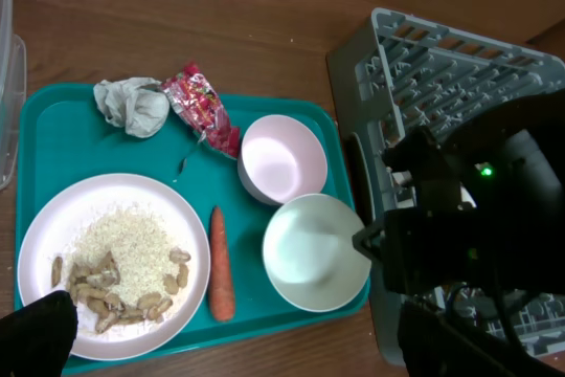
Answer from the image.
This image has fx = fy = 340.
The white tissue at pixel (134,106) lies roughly 31.8cm from the fingertips.
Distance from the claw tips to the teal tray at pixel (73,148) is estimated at 35.0cm.
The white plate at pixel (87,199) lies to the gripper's left.
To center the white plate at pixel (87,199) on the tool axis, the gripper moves 16.0cm left and 9.5cm down.
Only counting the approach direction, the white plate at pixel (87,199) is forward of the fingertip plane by 24.6cm.
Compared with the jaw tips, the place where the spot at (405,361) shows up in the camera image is lower.
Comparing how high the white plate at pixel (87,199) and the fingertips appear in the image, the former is higher.
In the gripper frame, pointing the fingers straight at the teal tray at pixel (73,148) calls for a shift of 18.6cm left and 5.4cm down.
